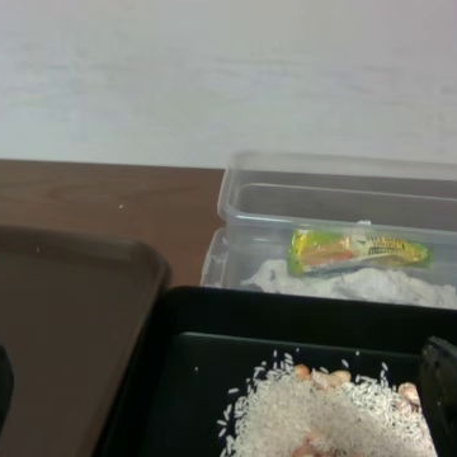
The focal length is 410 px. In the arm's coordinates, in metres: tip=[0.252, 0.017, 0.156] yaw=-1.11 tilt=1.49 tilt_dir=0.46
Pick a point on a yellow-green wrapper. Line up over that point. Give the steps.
Yellow-green wrapper: at (324, 251)
Going straight down, the gripper lands: below the picture
Offset right in the picture ≈ 0.105 m
Offset up in the picture ≈ 0.253 m
Picture right, in the arm's axes = (cos(yaw), sin(yaw)) = (cos(-1.11), sin(-1.11)) = (0.445, -0.896)
Picture up, in the arm's axes = (-sin(yaw), cos(yaw)) = (0.896, 0.445)
Move = offset right × picture right + offset up × picture up = 0.105 × (0.445, -0.896) + 0.253 × (0.896, 0.445) = (0.273, 0.019) m
Target = tip + move = (0.252, 0.017) + (0.273, 0.019) = (0.525, 0.036) m
Length of the move = √(0.273² + 0.019²) = 0.274 m
Lined up before the move (within 0.02 m)? 0.274 ≥ 0.02, so no
